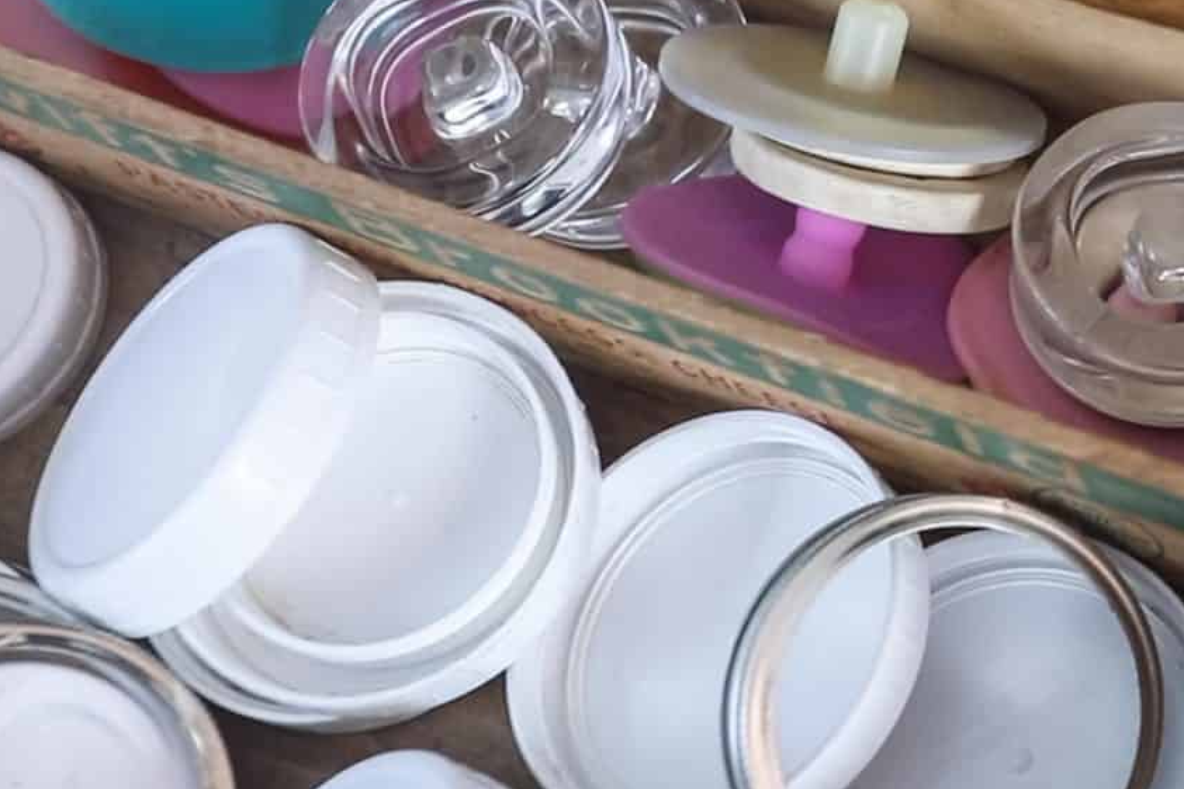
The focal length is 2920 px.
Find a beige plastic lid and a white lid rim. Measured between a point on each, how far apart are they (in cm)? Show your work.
Beige plastic lid: pixel (855, 94), depth: about 61.9 cm
White lid rim: pixel (540, 588), depth: about 60.8 cm
Difference in the image plane: about 12.3 cm
Depth difference = 61.9 - 60.8 = 1.1 cm
Total distance = sqrt(difference in the image plane^2 + depth difference^2) = sqrt(12.3^2 + 1.1^2) = 12.3 cm
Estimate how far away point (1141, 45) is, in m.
0.621
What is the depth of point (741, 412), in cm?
63.3
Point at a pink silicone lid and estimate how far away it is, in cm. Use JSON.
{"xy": [755, 272], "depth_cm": 63.1}
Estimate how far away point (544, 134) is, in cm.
68.0
